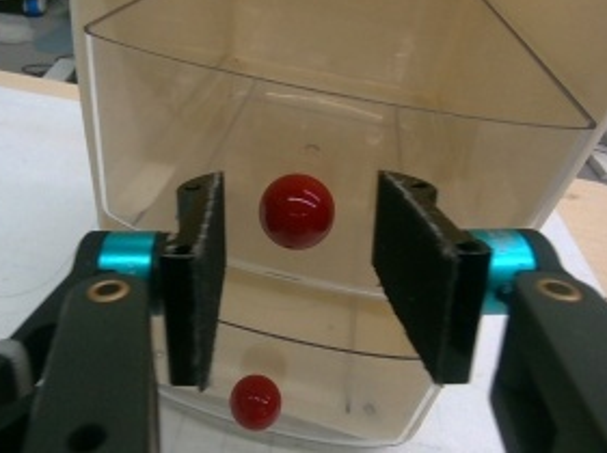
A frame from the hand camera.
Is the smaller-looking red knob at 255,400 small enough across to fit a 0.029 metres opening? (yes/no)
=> Yes
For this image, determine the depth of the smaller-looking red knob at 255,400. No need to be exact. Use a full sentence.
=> The depth of the smaller-looking red knob at 255,400 is 15 centimetres.
